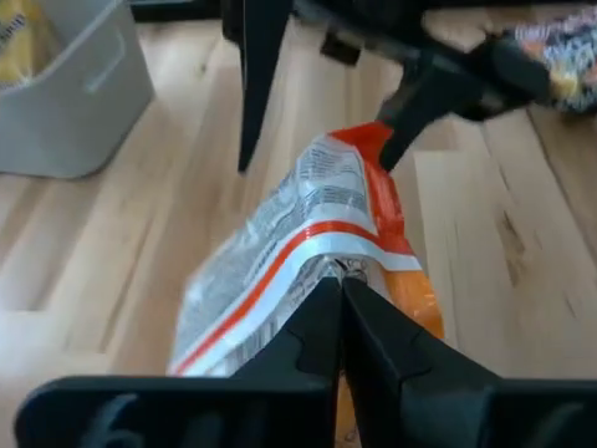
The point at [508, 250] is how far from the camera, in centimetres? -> about 23.2 centimetres
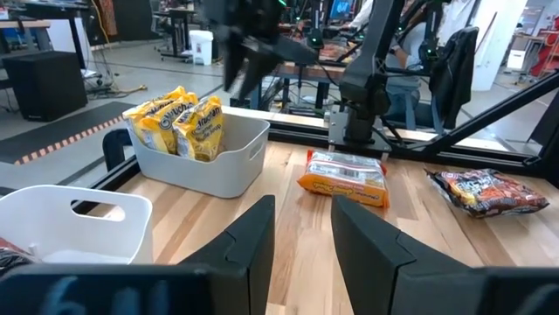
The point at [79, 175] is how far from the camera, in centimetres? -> about 199.9 centimetres
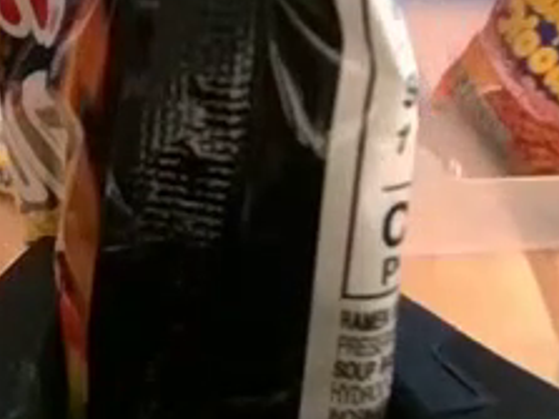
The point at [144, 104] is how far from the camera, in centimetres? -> about 7.1 centimetres
